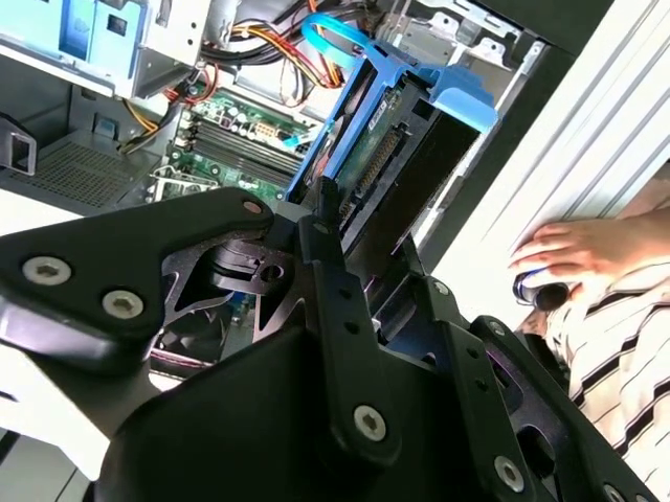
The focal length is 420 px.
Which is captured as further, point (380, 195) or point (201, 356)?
point (201, 356)

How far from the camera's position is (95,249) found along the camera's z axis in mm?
74

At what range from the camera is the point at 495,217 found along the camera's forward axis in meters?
0.505

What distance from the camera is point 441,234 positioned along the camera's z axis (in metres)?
0.315

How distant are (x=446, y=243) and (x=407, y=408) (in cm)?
25.2

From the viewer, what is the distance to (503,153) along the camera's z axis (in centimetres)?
28.2

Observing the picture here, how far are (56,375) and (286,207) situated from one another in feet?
0.271

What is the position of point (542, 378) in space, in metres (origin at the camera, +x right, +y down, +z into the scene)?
(0.055, 0.034, 0.108)

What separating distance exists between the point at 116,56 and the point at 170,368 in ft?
0.913

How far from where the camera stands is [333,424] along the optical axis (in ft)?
0.206

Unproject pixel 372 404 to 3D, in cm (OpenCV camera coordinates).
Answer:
(0.6, 2.6, 6.9)

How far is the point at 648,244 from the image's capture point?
49.3 cm

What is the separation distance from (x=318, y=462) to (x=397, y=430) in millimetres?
14

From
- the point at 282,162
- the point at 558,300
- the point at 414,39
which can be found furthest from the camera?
the point at 558,300

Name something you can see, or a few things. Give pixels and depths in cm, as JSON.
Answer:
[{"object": "disk", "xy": [382, 146], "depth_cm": 13.5}]

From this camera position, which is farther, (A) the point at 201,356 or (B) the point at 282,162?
(B) the point at 282,162

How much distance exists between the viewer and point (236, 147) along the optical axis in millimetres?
429

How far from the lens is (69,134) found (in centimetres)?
41.0
